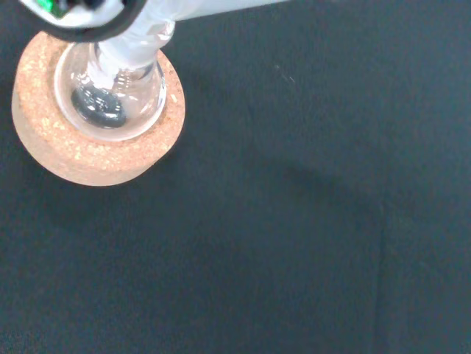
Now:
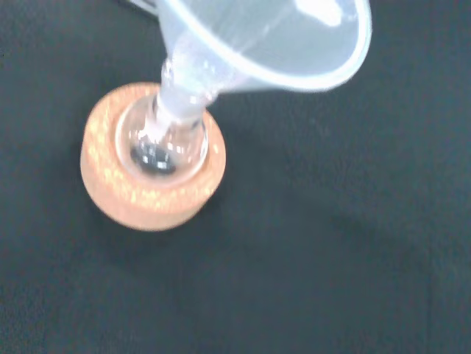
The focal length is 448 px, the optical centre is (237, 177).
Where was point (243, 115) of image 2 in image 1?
[202, 57]
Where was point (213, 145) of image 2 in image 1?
[171, 95]
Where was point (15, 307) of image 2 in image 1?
out of view
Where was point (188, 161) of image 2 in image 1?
[142, 113]
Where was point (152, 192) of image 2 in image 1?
[100, 146]
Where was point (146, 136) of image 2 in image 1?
[90, 82]
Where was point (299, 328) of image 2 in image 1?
[254, 286]
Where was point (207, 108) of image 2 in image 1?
[163, 49]
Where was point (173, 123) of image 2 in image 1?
[124, 70]
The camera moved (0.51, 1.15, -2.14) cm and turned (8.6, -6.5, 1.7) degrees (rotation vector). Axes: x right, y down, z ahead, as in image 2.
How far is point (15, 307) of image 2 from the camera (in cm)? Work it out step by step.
Match in image 1: out of view, so can't triangulate
Depth by eye ~ 21.8 cm
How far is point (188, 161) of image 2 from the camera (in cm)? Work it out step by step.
Match in image 1: (142, 113)
Lens distortion: small
Corrected for the turn = (142, 113) rotated by (-8.6, 6.5, -1.7) degrees = (194, 183)
Shift in y = 183 - 161 = 22 px
Pixels from centre = 183 - 177 = 6 px
Depth = (focal length * move down - pixels from centre * move ahead) / shift = (448 * 1.15 - 6 * (-2.14)) / 22 = (515.2 - (-12.84)) / 22 = 528.04 / 22 = 24.0 cm
